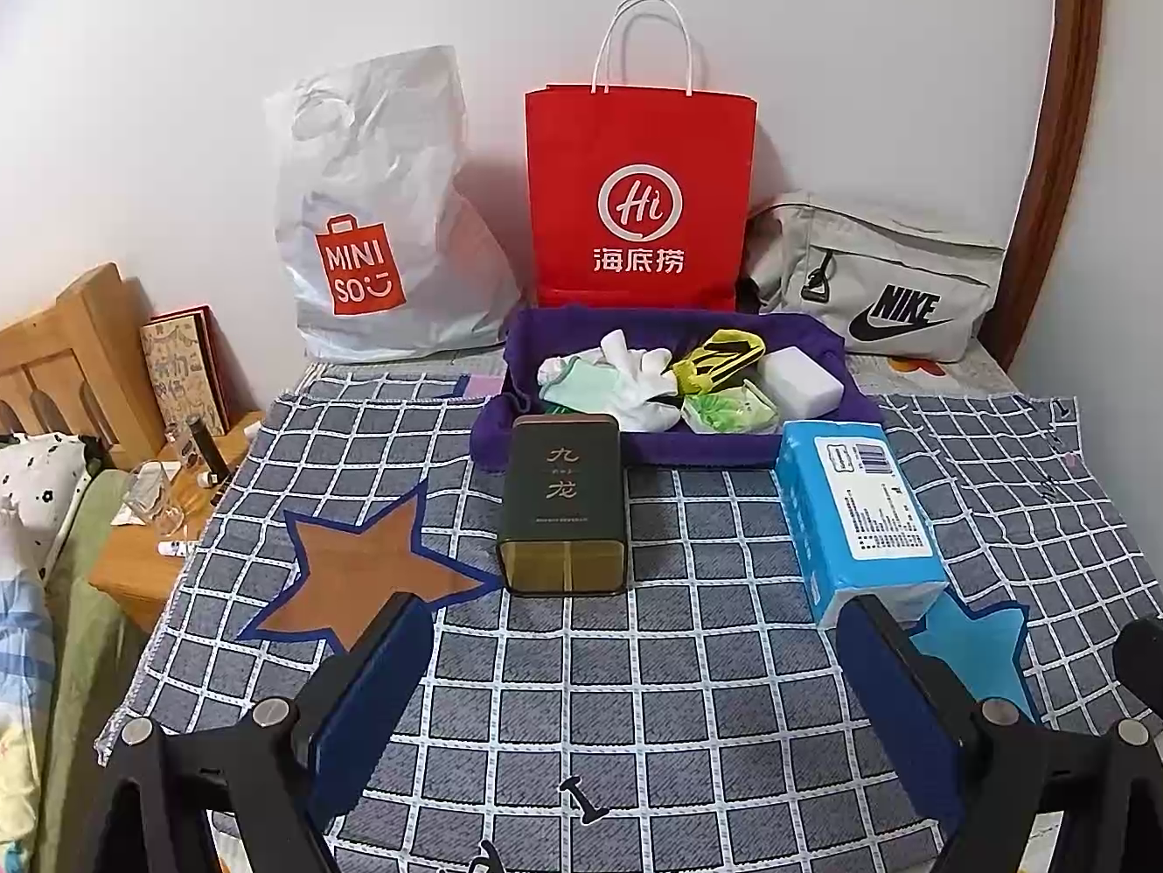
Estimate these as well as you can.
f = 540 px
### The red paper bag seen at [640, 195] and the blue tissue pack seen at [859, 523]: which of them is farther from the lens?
The red paper bag, I'd say.

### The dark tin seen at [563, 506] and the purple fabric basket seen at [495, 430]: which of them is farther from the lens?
The purple fabric basket, I'd say.

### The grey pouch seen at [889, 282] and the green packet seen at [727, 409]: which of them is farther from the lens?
The grey pouch, I'd say.

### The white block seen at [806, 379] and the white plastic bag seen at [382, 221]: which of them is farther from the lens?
The white block, I'd say.

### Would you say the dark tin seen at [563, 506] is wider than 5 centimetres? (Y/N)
Y

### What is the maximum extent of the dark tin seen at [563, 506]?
Approximately 0.131 metres.

